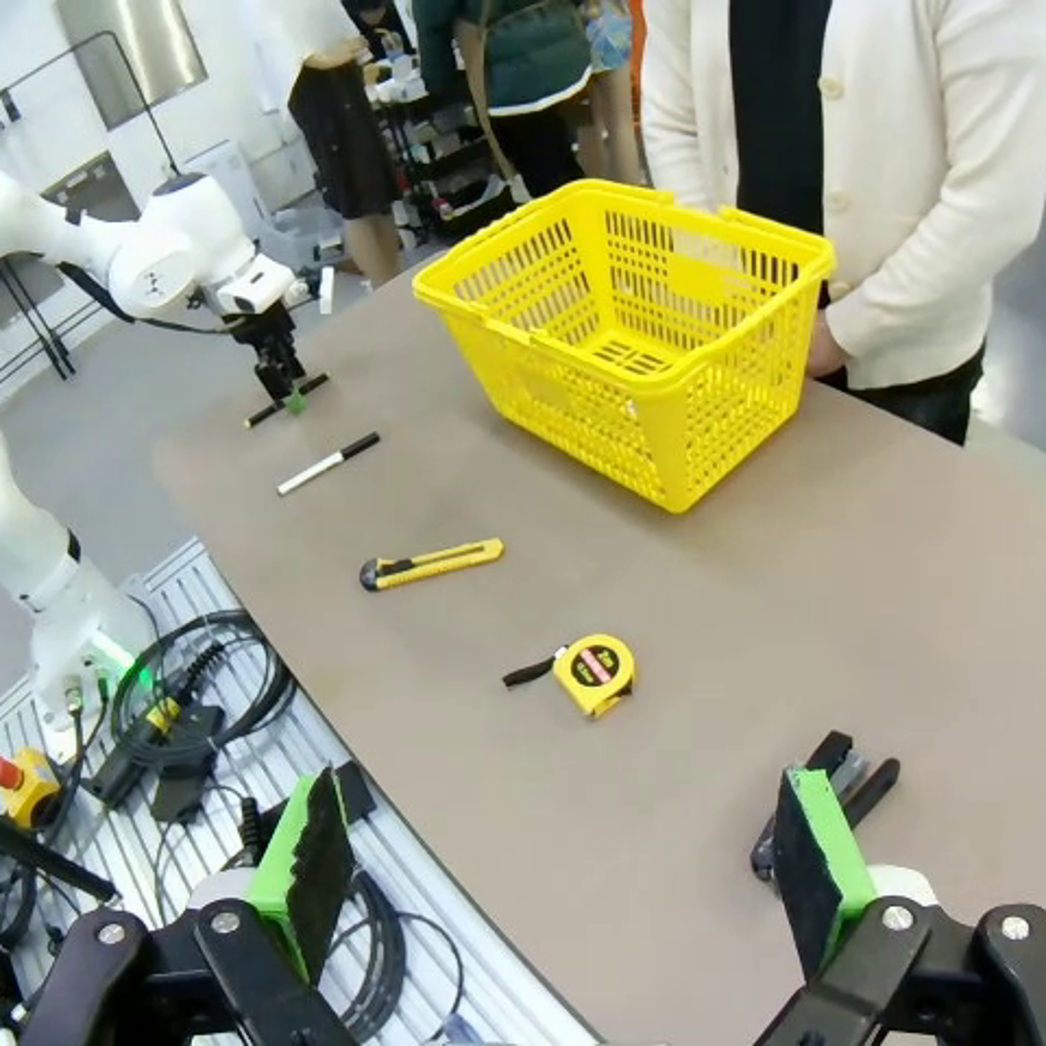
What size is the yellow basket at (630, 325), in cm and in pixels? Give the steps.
Physical size ≈ 39.5 cm
Edges: (422, 272), (801, 391)
Size in the image = √((801 - 422)² + (391 - 272)²) = 397 px
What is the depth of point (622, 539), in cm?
72.0
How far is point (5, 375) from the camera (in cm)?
341.6
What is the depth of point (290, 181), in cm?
394.7
